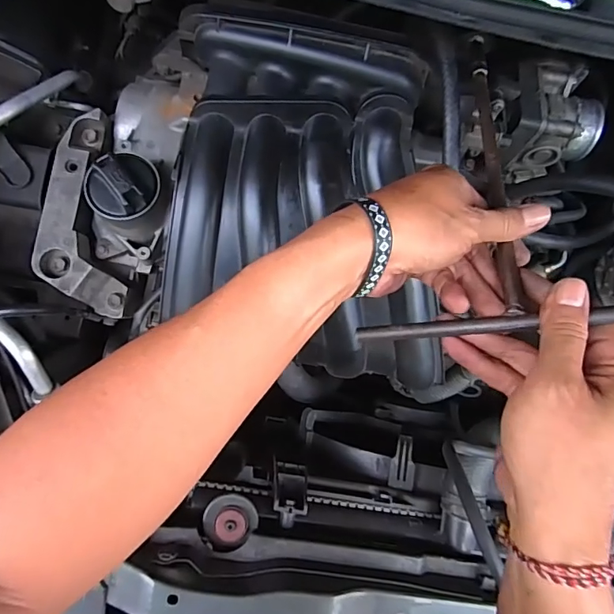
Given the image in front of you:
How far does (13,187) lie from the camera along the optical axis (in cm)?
48.6

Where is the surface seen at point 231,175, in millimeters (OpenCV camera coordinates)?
(-70, -123, 414)

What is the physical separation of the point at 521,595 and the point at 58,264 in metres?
0.473

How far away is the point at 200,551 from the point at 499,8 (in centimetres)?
52.1

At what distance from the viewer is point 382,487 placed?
568mm

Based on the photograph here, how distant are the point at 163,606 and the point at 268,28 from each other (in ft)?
1.720

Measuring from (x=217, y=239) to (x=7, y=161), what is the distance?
10.64 inches

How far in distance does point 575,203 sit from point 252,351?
461 millimetres

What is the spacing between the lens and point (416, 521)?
537 millimetres

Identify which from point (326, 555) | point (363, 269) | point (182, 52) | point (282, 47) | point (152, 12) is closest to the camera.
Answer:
point (363, 269)

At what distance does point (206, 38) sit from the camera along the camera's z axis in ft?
1.343

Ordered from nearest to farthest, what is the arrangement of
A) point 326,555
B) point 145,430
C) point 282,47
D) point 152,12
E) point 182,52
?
1. point 145,430
2. point 282,47
3. point 182,52
4. point 326,555
5. point 152,12

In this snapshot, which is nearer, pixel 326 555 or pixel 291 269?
pixel 291 269

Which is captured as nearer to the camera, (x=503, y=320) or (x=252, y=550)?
(x=503, y=320)

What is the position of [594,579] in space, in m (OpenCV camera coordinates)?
(0.132, 0.124, 0.226)

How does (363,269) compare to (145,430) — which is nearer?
(145,430)

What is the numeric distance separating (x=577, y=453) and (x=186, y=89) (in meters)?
0.464

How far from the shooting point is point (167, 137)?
0.488 metres

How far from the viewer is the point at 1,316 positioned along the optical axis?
41.4 cm

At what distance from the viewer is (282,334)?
24.6 centimetres

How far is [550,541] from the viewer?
23.0 centimetres

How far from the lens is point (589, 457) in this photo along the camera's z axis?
0.743ft

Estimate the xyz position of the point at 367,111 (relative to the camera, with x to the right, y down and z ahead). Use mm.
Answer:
(53, -176, 400)
